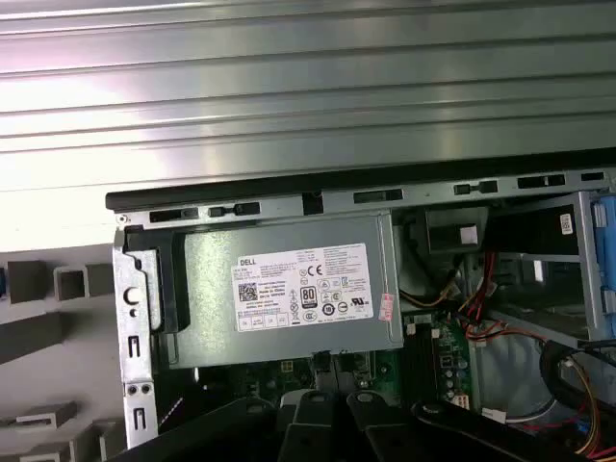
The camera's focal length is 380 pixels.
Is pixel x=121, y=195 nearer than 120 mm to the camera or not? No
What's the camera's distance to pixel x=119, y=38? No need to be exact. 379 mm
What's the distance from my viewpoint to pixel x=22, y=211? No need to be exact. 373 mm
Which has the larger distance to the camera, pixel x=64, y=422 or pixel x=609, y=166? Pixel x=64, y=422
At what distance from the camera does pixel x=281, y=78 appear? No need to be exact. 377 mm
